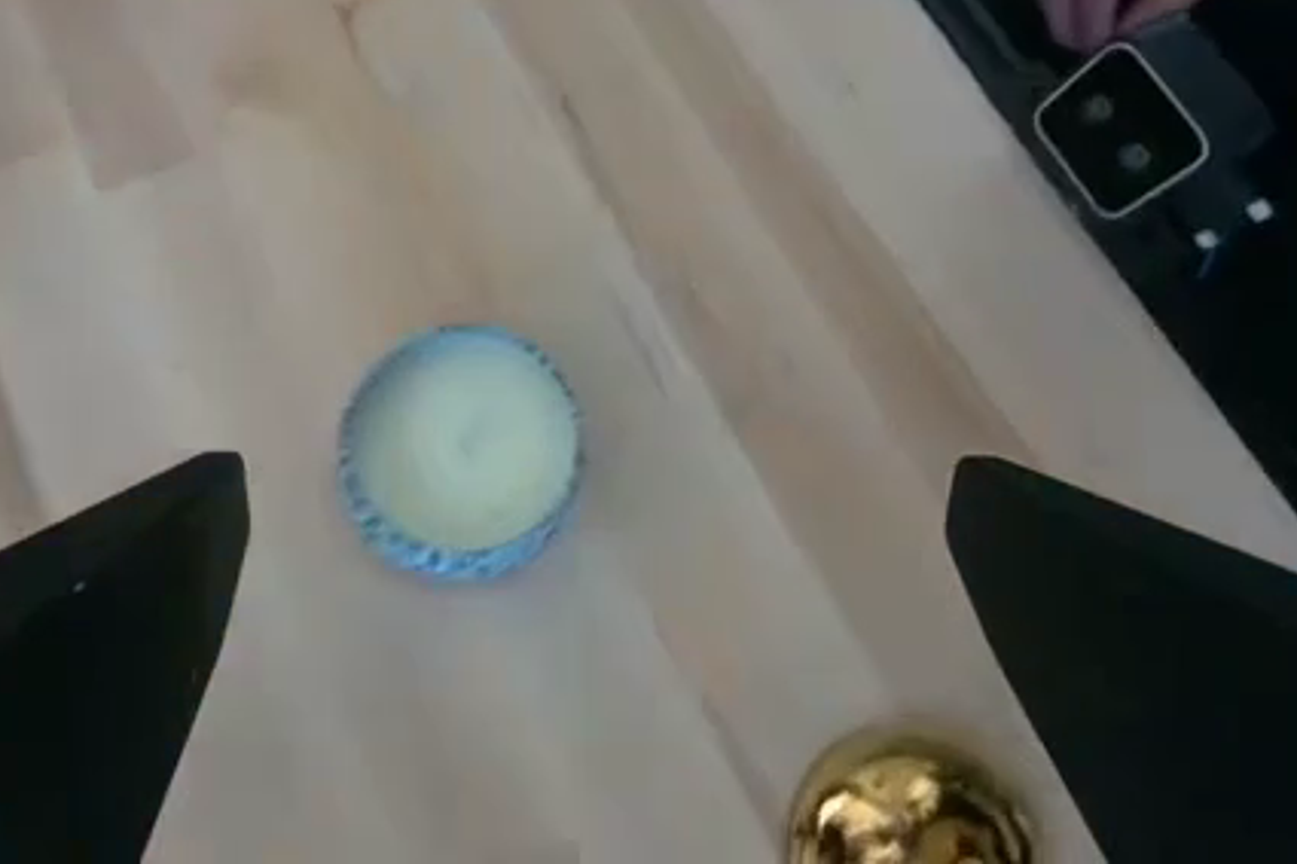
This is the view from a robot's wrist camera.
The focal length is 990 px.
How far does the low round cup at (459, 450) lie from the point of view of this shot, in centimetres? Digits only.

24.7

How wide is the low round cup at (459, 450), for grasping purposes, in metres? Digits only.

0.060

